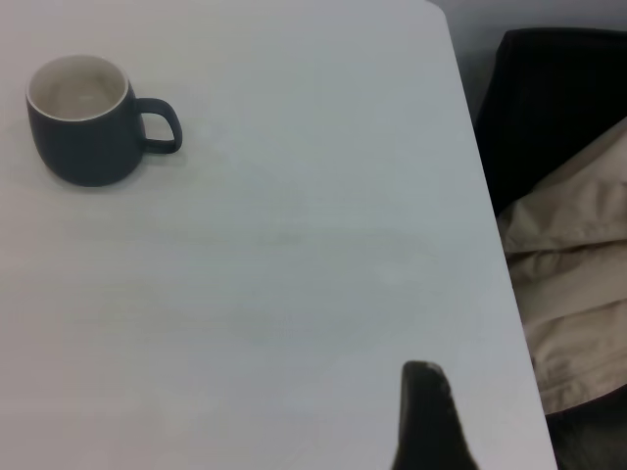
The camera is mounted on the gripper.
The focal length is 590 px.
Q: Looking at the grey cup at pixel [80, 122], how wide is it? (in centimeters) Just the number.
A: 10
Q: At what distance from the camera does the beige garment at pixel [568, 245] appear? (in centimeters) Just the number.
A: 66
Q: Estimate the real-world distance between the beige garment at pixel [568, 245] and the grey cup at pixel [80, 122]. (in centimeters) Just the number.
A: 51
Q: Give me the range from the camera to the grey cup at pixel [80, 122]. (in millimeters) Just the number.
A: 483
